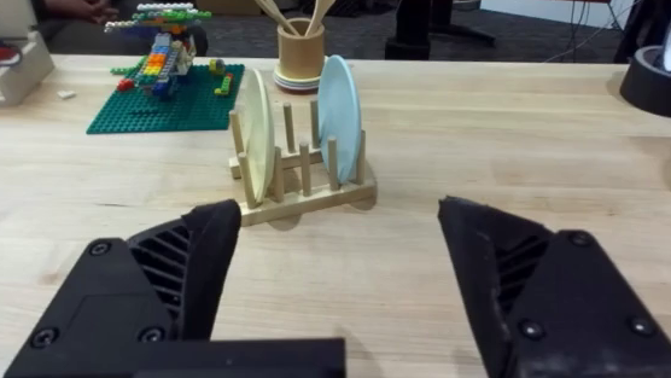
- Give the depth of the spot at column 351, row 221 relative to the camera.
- The spot at column 351, row 221 sits about 39.6 centimetres away.
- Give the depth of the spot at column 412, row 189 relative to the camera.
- The spot at column 412, row 189 sits about 42.7 centimetres away.
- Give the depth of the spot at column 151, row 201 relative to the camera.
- The spot at column 151, row 201 sits about 42.0 centimetres away.
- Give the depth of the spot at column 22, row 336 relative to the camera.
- The spot at column 22, row 336 sits about 31.8 centimetres away.
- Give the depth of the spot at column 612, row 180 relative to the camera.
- The spot at column 612, row 180 sits about 43.1 centimetres away.
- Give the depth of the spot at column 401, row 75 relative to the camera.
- The spot at column 401, row 75 sits about 59.8 centimetres away.
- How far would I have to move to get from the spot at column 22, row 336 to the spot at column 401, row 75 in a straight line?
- roughly 49.4 centimetres
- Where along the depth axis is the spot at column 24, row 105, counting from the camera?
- Looks like 55.4 centimetres.
